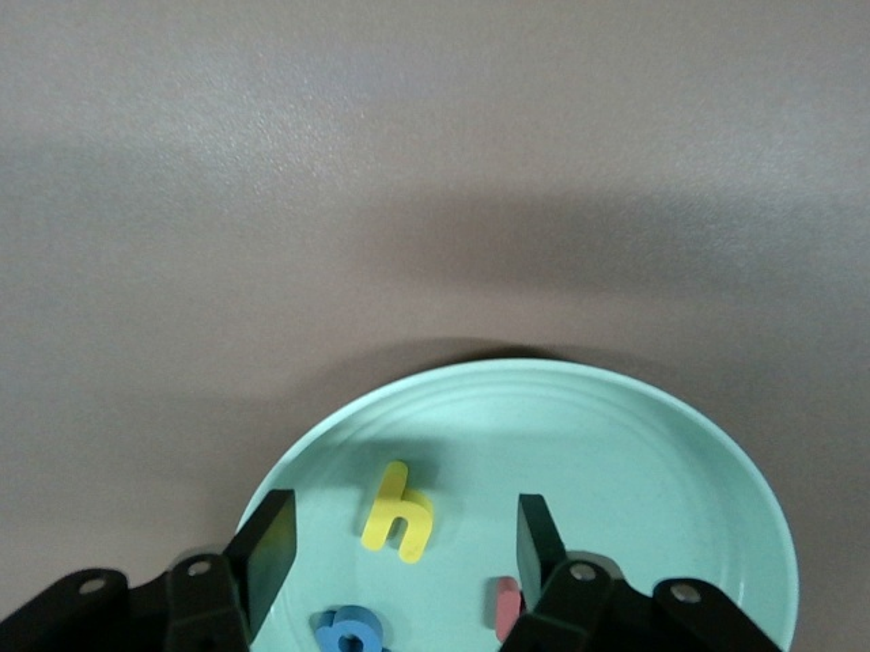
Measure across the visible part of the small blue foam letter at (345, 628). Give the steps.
Actual size ≈ 2.5 cm
Edges: (317, 628), (381, 628)
Apparent size = 381 − 317 = 64 px
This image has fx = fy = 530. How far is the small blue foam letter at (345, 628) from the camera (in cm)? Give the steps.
Depth = focal length × actual size / apparent size = 530 × 2.5 / 64 = 20.7 cm
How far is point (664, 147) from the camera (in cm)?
16.9
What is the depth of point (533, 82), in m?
0.165
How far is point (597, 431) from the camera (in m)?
0.187
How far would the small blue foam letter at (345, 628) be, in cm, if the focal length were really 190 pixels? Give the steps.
Depth = focal length × actual size / apparent size = 190 × 2.5 / 64 = 7.4 cm
